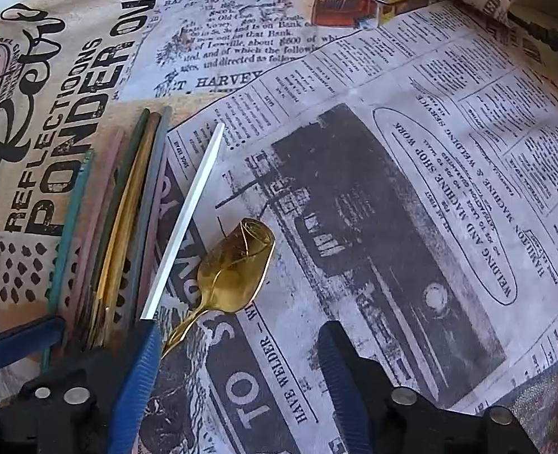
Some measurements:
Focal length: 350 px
farther from camera: point x=6, y=265 or the gold spoon at x=235, y=265?
Answer: Point x=6, y=265.
What depth would a depth sensor at the camera report for point x=50, y=22?
Answer: 28.7 cm.
Is it the white chopstick at x=185, y=209 or point x=166, y=106 that's farther from the camera?
Answer: Point x=166, y=106.
